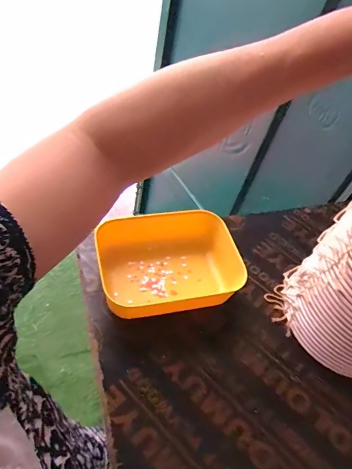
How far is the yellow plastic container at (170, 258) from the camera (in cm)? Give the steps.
Endpoints: (99, 274), (239, 252)
True span ≈ 19.9 cm
Apparent span = sqrt((239 - 99)^2 + (274 - 252)^2) = 142 px
Focal length ≈ 350 px
Distance = focal length * true span / apparent span = 350 * 19.9 / 142 = 49.0 cm
